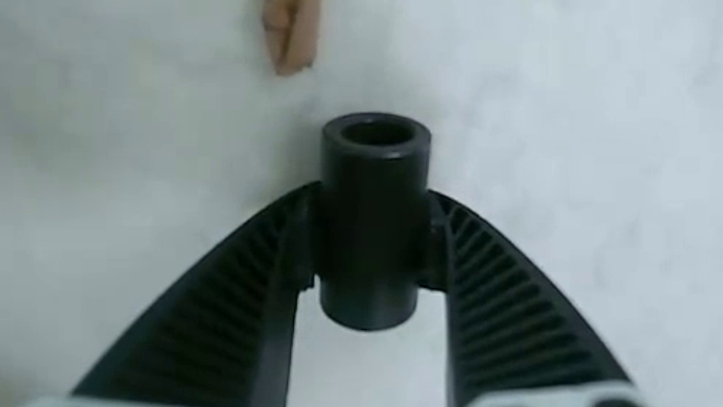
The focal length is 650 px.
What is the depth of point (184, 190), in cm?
12.2
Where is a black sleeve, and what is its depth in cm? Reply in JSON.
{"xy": [374, 157], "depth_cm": 10.5}
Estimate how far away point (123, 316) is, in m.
0.13
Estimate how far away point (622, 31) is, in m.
0.12
